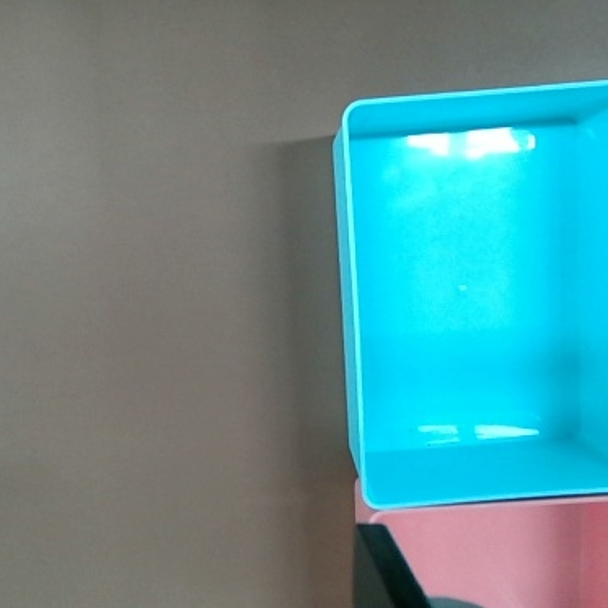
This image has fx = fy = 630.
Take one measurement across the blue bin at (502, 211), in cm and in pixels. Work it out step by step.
Real size ≈ 32.1 cm
Edges: (497, 90), (519, 496)
Apparent size = √((519 - 497)² + (496 - 90)²) = 407 px
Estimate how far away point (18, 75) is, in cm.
57.0
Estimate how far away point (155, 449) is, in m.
0.606
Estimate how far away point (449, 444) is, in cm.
60.2
